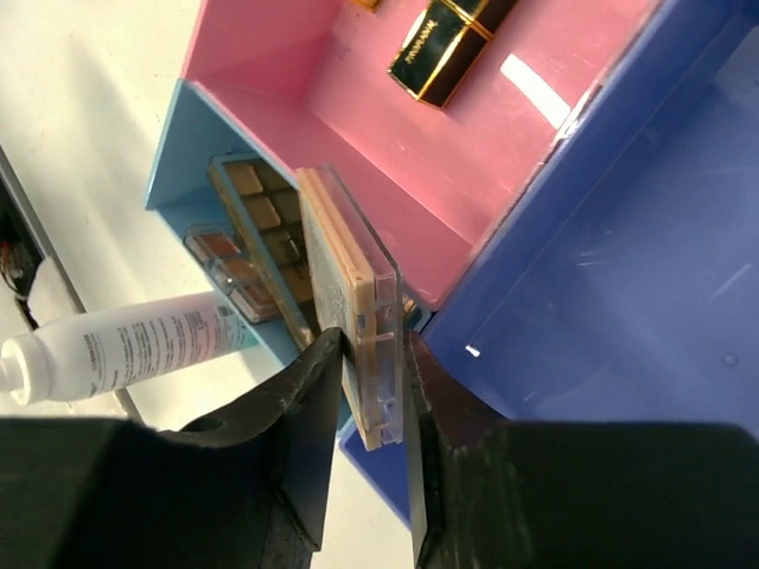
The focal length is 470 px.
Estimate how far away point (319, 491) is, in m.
0.11
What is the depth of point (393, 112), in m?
0.23
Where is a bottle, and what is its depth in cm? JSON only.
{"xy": [83, 356], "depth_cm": 22.6}
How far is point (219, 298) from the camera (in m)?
0.30
